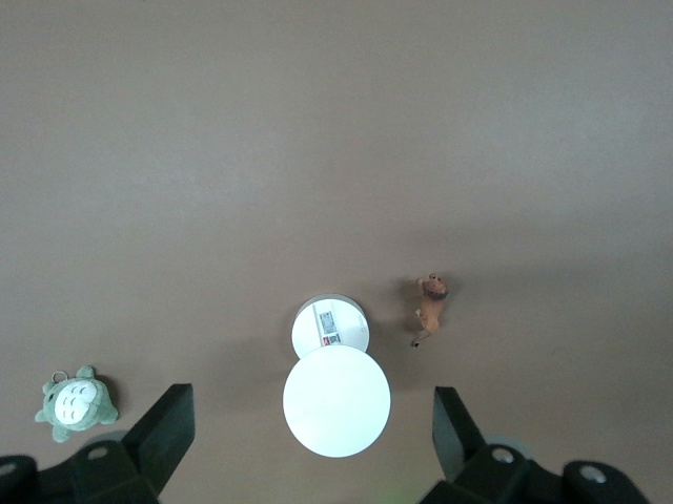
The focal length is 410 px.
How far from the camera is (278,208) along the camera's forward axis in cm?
62.1

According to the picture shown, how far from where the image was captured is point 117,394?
0.654m

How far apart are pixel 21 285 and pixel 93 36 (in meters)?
0.388

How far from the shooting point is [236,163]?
1.997ft

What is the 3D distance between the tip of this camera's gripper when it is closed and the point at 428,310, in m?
0.458

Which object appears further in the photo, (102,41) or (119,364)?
(119,364)

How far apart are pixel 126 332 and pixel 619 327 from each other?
0.800 metres

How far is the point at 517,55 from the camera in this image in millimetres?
600

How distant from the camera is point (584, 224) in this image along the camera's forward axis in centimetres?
64.1

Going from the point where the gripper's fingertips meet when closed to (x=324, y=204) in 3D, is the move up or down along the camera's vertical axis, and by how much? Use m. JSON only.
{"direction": "up", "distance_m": 0.142}

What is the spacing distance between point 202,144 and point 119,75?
15.1cm

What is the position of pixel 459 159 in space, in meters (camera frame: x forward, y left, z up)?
(0.620, -0.182, 0.149)

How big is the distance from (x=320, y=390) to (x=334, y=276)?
225 millimetres

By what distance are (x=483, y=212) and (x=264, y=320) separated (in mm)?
382

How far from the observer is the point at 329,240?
631mm

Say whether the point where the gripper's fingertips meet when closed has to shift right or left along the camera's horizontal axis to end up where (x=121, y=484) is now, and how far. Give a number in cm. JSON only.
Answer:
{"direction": "left", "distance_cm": 3.7}

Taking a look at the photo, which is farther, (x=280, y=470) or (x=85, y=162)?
(x=280, y=470)

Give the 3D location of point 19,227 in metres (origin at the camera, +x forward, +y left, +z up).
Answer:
(0.610, 0.484, 0.044)

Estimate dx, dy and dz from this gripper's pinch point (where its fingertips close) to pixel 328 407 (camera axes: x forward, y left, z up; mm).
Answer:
(276, 2, -102)

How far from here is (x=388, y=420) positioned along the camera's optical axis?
677 millimetres

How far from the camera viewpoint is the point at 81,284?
626 mm

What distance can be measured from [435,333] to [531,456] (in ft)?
0.928

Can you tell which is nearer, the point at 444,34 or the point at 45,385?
the point at 444,34

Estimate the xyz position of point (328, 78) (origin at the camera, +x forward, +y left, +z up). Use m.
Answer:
(0.596, 0.016, 0.262)

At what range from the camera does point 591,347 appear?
67.0 centimetres
